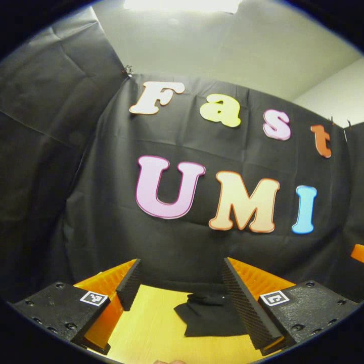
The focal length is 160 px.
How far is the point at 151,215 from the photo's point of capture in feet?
2.22

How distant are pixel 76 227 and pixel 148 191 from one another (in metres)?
0.45

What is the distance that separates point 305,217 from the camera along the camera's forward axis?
0.64 m

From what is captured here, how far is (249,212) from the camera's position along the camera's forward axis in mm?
668

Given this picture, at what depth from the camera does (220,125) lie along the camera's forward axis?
30.14 inches

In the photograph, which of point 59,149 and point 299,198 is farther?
point 299,198

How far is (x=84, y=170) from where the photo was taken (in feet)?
2.35

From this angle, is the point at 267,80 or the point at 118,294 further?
the point at 267,80

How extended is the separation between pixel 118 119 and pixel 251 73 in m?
2.11

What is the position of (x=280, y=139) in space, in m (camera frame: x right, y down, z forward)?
(0.545, -0.272, 0.740)

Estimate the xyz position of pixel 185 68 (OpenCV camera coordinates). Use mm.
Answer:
(38, -1829, 1712)

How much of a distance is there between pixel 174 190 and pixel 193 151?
22.5 centimetres

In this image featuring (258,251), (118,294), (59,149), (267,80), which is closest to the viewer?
(118,294)

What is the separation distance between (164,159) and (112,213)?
0.37 m

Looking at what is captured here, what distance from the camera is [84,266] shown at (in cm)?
63.9

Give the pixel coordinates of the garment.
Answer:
(209, 316)

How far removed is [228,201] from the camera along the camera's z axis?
2.229ft

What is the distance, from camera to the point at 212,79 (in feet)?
2.83
